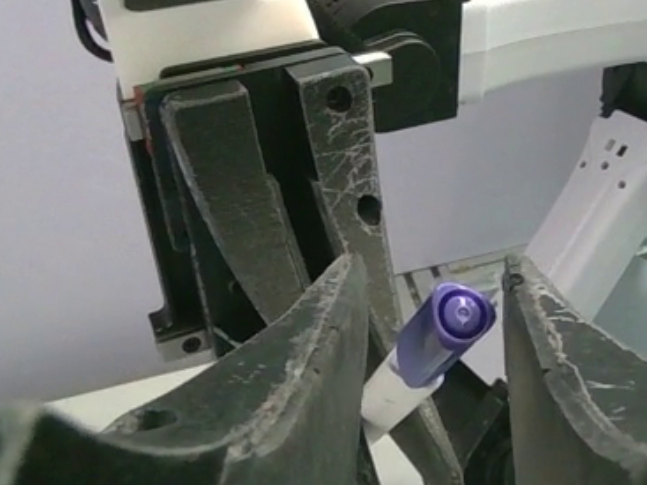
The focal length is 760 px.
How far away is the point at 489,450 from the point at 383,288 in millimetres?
300

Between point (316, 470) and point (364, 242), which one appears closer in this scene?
point (316, 470)

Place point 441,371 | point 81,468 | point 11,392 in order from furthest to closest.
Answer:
point 11,392 → point 441,371 → point 81,468

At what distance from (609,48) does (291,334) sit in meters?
0.328

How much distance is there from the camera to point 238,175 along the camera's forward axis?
0.674 feet

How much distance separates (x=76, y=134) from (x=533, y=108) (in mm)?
432

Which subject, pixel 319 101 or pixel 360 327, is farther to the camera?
pixel 319 101

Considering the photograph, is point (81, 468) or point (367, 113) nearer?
point (81, 468)

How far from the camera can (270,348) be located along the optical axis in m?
0.101

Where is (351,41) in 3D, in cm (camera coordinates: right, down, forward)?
(1.1, -7.8, 29.2)

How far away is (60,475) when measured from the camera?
1.55 inches

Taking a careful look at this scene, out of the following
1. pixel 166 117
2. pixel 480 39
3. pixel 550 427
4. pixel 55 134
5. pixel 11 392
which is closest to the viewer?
pixel 550 427

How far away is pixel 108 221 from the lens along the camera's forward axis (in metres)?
0.744

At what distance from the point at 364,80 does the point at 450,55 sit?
0.378ft

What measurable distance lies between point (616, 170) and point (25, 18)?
478 mm

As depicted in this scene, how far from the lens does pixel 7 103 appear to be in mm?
673

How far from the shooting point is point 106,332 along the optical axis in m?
0.812

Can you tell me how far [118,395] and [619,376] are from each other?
28.87 inches

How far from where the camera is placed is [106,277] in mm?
777

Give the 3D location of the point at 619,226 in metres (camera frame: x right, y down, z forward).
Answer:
(0.184, -0.009, 0.450)

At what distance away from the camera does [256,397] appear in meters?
0.084

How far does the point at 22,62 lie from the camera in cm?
65.6

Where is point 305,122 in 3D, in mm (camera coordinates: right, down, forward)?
(-4, -33, 208)
